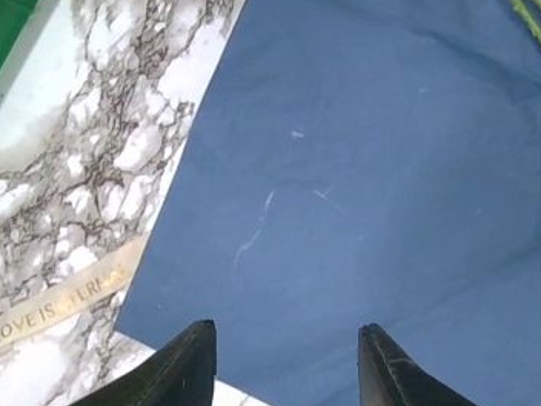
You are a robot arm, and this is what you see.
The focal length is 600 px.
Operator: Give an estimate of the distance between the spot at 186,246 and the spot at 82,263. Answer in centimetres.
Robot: 8
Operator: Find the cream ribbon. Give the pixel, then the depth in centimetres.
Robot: 31,322, 44 cm
